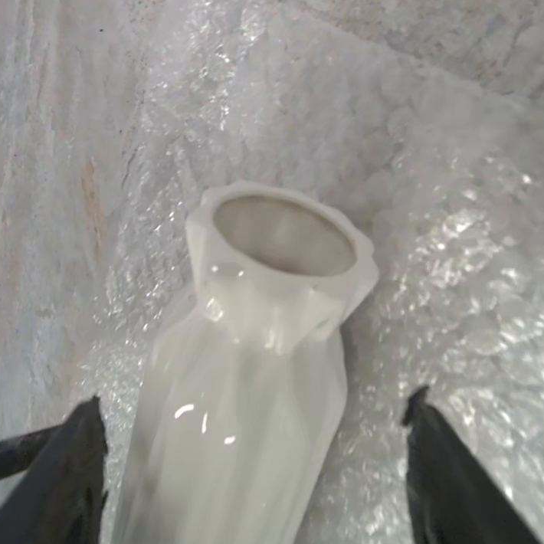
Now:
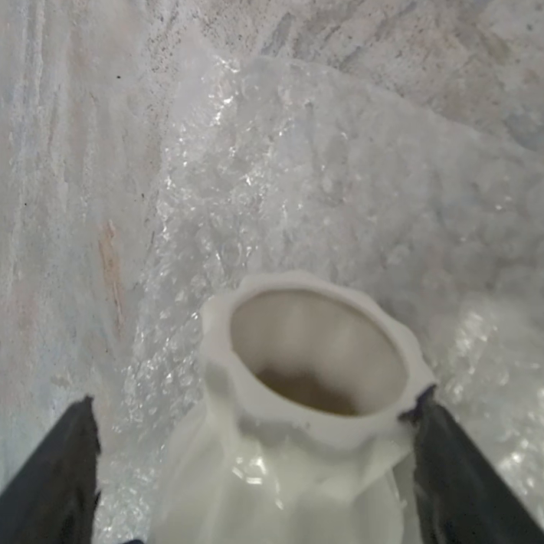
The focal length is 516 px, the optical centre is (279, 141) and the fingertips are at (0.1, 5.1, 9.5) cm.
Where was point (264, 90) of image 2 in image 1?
[229, 21]
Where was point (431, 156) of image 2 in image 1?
[344, 68]
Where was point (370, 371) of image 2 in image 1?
[309, 249]
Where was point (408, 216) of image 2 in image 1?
[332, 117]
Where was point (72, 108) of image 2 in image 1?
[60, 62]
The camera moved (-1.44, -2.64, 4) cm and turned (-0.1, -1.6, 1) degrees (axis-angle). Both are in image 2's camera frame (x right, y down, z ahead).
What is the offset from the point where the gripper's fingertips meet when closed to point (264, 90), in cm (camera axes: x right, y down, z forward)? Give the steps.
In image 1: (229, 21)
Lens distortion: small, but non-square pixels can throw off triangulation
Estimated depth ~ 16.9 cm
Right of the camera ~ -0.5 cm
Down from the camera ~ -1.5 cm
From the fingertips = (right, down, depth) - fingertips = (-0.5, -1.5, 16.9) - (0.1, 5.1, 9.5) = (-0.6, -6.6, 7.4) cm
Between the fingers? no
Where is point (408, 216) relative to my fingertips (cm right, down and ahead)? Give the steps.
In image 1: (332, 117)
Lens distortion: small
Without the rotation = (332, 117) rotated by (0.1, 1.6, -1) degrees = (346, 115)
Disparity in y = 115 - 216 = -101 px
Pixels from centre = 115 - 141 = -26 px
Depth = (focal length * move down - pixels from centre * move ahead) / disparity = (516 * (-2.64) - (-26) * 4) / (-101) = (-1362.24 - (-104)) / (-101) = -1258.24 / (-101) = 12.5 cm
Right of the camera = (x - centre x) * depth / focal length = (408 - 279) * 12.5 / 516 = 3.1 cm
Down from the camera = (y - centre y) * depth / focal length = (216 - 141) * 12.5 / 516 = 1.8 cm
From the fingertips = (right, down, depth) - fingertips = (3.1, 1.8, 12.5) - (0.1, 5.1, 9.5) = (3.0, -3.3, 3.0) cm
Between the fingers? no
